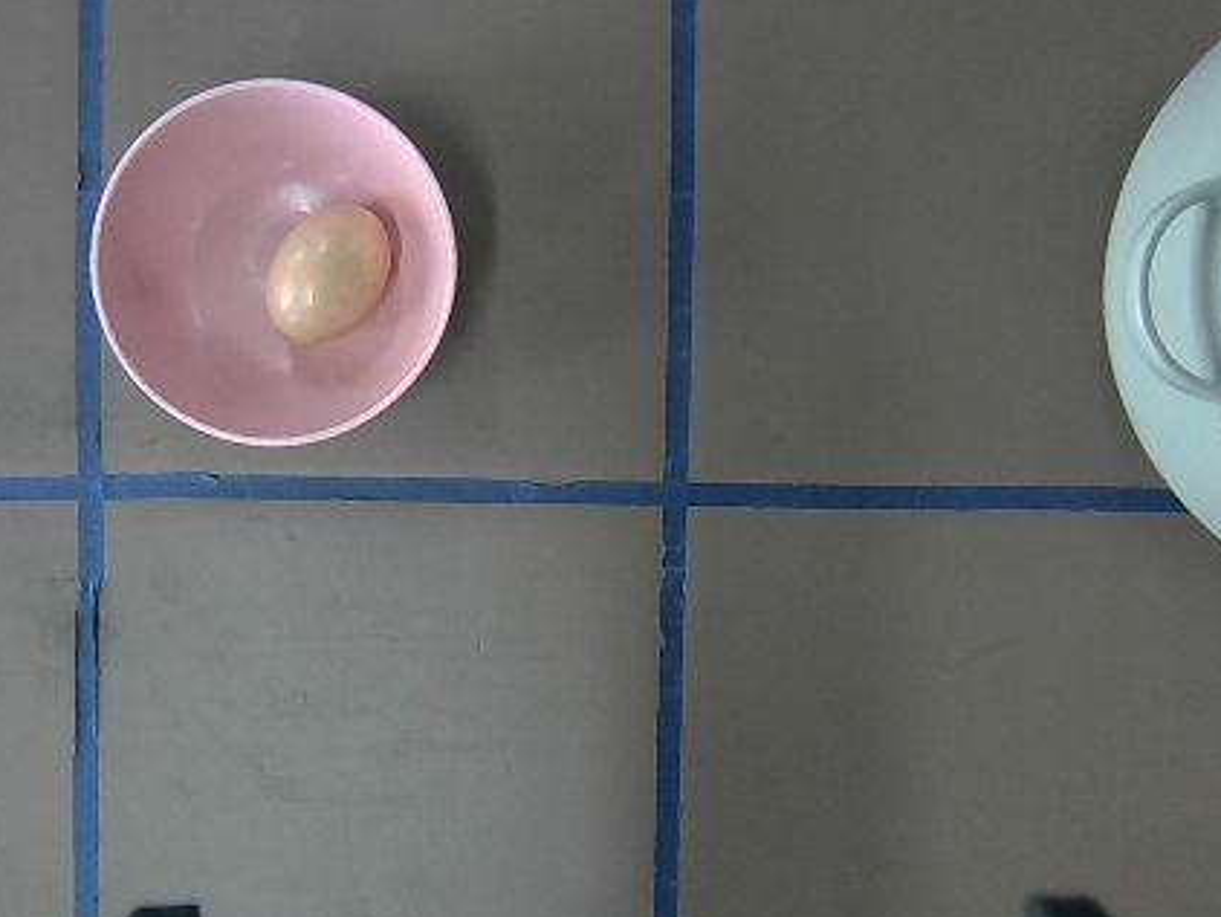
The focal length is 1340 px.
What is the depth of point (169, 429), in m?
0.547
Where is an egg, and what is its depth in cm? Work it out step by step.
Pixel: (328, 273)
Edges: (276, 328), (384, 219)
Size in the image = sqrt((384 - 276)^2 + (328 - 219)^2) = 153 px
Physical size: about 6.0 cm
Depth = focal length * physical size / size in the image = 1340 * 6.0 / 153 = 52.5 cm
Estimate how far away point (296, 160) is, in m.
0.522
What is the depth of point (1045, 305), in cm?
53.8
